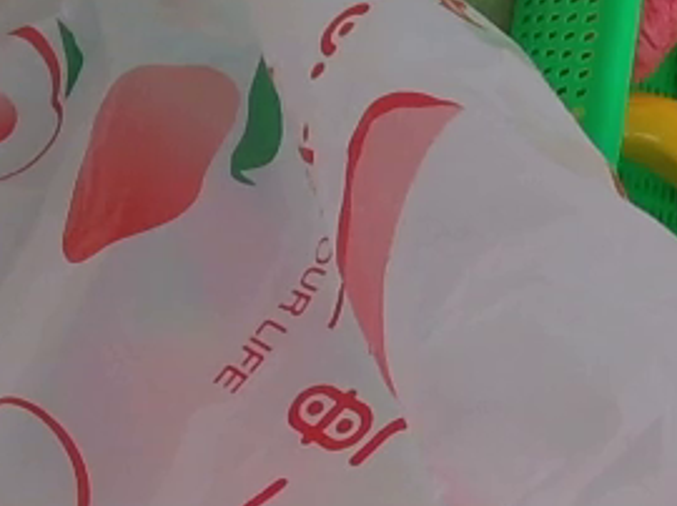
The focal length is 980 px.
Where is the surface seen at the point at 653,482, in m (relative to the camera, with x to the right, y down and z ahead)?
(0.029, 0.021, 0.087)

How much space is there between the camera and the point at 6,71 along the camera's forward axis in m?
0.299

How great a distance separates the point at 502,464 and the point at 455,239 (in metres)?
0.034

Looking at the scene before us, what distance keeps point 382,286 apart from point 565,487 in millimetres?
42

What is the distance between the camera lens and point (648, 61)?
15.56 inches

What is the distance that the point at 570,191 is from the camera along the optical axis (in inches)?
4.75

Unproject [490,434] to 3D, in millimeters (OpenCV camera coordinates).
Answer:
(16, 19, 101)

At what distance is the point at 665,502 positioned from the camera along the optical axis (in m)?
0.085

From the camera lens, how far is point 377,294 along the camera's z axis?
0.127 metres

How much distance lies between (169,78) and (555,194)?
0.154 metres

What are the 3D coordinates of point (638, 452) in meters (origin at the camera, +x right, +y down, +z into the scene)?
(0.028, 0.019, 0.090)

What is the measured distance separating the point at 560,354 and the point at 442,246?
1.00 inches

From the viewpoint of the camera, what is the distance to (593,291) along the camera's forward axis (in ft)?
0.349

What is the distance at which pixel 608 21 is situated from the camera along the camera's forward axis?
0.339 metres

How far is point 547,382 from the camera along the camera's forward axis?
0.101 meters

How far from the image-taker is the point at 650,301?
102 mm

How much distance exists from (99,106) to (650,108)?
0.251 m
